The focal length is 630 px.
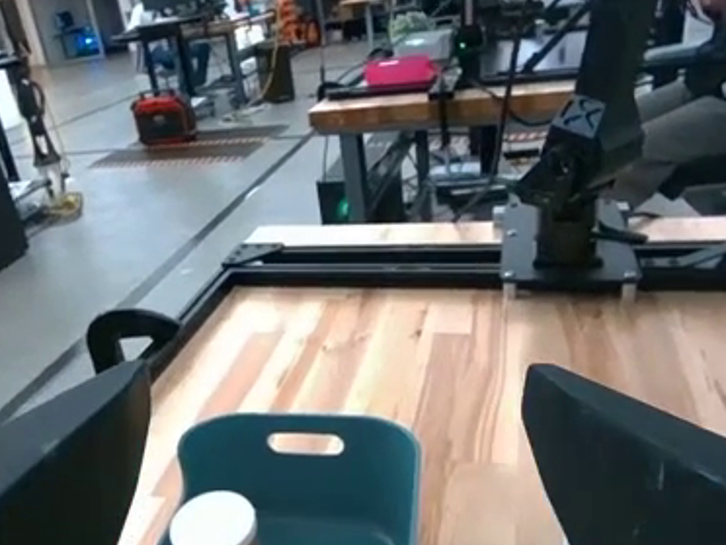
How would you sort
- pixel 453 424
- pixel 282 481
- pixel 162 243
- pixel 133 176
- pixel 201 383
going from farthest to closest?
pixel 133 176, pixel 162 243, pixel 201 383, pixel 453 424, pixel 282 481

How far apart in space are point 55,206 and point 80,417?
432.7 cm

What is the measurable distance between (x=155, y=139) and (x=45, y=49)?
51.01 inches

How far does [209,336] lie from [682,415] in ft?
1.39

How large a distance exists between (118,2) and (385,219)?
4.29 meters

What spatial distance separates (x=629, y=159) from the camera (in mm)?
610

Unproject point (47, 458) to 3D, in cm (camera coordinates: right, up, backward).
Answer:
(-3.5, -2.1, -6.6)

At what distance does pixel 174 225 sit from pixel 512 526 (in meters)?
3.38

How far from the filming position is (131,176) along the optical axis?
15.171ft

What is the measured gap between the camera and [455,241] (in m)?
0.78

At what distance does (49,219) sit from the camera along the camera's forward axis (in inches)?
154.01

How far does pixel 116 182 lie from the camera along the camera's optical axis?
450.8 cm

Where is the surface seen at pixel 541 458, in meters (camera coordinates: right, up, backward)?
(0.028, -0.029, -0.103)

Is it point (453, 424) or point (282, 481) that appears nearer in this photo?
point (282, 481)

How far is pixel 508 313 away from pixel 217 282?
32.7 cm

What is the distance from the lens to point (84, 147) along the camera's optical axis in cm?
545.9

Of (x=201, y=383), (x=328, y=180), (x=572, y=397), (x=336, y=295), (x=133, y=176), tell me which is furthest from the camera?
(x=133, y=176)

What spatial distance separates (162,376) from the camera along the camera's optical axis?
1.922 ft

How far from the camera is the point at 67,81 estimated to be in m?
5.65

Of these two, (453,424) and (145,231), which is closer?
(453,424)

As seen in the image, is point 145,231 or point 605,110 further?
point 145,231

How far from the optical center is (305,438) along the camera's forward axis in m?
0.41

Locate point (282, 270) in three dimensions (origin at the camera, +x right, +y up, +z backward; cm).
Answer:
(-9.7, 0.2, -74.2)
